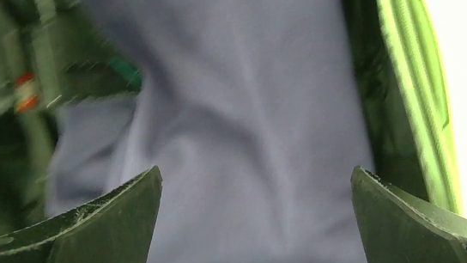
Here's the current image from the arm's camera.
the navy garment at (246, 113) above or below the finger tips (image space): above
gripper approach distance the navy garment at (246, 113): 10.4cm
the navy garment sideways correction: left by 0.7cm
